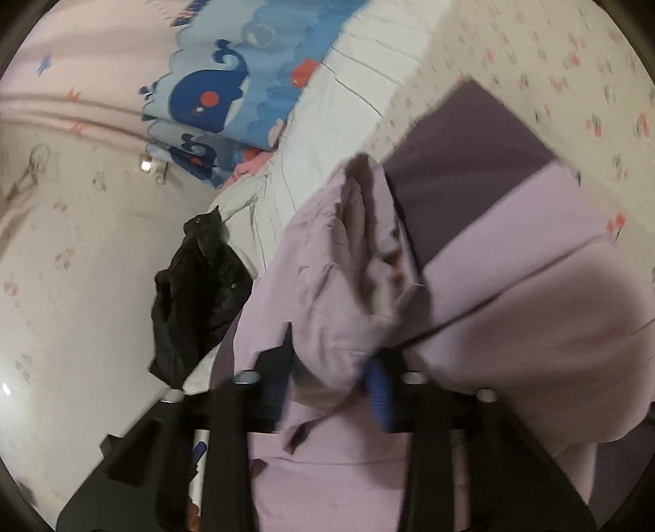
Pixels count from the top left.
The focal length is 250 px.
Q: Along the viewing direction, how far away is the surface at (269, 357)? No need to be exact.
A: about 10 centimeters
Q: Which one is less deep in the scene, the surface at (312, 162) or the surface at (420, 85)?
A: the surface at (420, 85)
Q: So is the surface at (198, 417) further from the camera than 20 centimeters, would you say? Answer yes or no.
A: no
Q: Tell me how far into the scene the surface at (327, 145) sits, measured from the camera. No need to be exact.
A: about 39 centimeters
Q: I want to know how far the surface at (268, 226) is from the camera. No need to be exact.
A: about 54 centimeters
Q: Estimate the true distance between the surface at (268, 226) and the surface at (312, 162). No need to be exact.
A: about 18 centimeters
